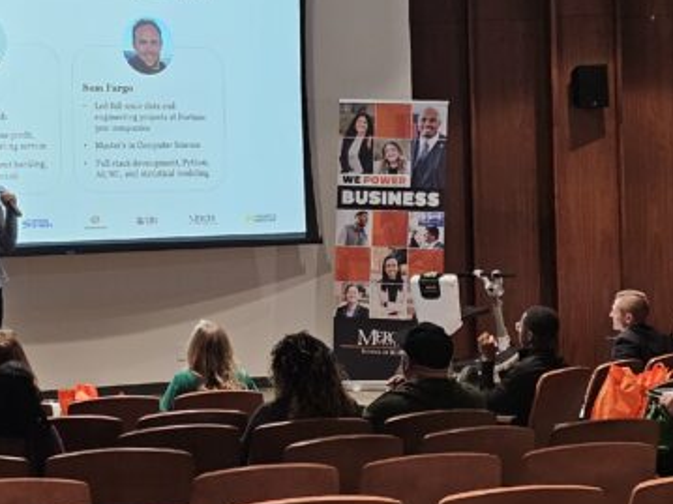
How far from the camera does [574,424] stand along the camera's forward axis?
5.34 m

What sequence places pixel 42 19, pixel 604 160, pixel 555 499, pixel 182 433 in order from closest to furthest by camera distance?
pixel 555 499 < pixel 182 433 < pixel 42 19 < pixel 604 160

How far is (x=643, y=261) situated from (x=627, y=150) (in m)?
0.90

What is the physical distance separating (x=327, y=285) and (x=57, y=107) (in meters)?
2.52

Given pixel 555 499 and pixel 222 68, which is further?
pixel 222 68

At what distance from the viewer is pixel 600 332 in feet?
40.5

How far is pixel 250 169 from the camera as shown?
1085 cm

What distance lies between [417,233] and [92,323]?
2417mm

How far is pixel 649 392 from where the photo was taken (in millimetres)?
6246

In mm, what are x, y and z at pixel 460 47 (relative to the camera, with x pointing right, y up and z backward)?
(1001, 1653, -12388)

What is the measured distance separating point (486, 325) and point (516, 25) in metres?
2.45

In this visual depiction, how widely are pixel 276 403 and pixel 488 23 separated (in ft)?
23.5

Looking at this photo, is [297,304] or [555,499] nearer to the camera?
[555,499]

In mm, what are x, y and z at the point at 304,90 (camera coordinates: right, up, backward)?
(-230, 1165, -11049)

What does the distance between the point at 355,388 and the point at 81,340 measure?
6.36ft

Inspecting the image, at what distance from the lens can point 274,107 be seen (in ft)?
35.8

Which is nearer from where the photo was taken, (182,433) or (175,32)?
(182,433)

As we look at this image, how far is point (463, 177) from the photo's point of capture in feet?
40.8

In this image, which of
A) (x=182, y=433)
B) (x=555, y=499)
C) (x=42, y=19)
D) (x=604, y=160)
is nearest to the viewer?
(x=555, y=499)

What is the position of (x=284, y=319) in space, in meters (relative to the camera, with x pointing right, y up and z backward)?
(-0.39, -0.50, -11.36)

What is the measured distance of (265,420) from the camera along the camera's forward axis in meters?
5.71

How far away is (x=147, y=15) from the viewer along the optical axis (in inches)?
411

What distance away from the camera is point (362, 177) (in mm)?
11124
